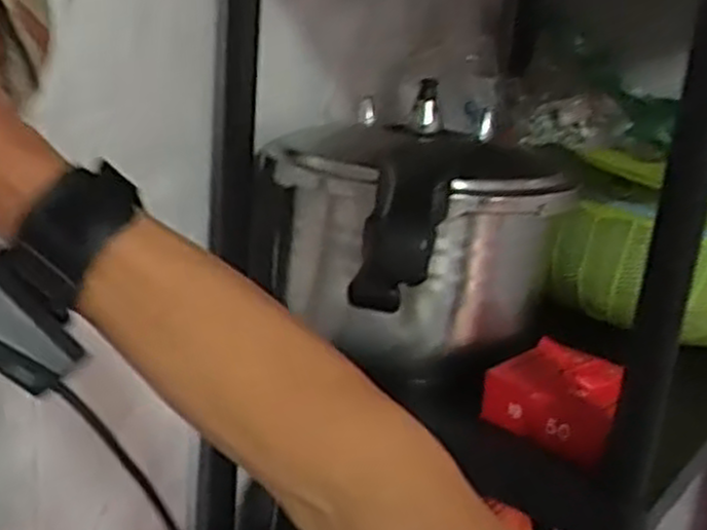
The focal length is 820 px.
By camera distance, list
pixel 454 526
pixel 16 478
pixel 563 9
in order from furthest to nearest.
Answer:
pixel 563 9, pixel 16 478, pixel 454 526

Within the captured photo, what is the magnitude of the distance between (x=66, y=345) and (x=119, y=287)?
3.2 centimetres

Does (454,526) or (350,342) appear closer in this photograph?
(454,526)

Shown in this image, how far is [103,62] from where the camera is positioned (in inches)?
21.50

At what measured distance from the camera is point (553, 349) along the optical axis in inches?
22.29

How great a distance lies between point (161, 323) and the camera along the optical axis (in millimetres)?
329

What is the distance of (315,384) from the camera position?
1.049 feet

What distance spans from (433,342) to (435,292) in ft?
0.121

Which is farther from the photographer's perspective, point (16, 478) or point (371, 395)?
point (16, 478)

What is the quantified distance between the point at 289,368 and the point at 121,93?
32.5cm

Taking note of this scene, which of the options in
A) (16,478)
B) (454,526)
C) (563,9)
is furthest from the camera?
(563,9)

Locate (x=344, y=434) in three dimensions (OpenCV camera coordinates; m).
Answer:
(-0.003, 0.066, 0.316)

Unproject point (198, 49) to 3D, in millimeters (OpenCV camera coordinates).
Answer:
(-117, -162, 614)

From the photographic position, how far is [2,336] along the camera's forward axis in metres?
0.324

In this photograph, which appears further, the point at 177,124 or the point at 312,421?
the point at 177,124

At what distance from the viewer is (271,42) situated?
70.6cm

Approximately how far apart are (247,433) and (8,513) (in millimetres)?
350

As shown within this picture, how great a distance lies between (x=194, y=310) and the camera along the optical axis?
0.325m

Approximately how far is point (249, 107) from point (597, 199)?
0.322m

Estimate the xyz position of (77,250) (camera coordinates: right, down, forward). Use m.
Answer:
(-0.112, -0.006, 0.329)

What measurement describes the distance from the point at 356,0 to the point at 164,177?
25.1cm

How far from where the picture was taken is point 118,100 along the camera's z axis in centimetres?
56.5

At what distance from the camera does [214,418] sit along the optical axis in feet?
1.085
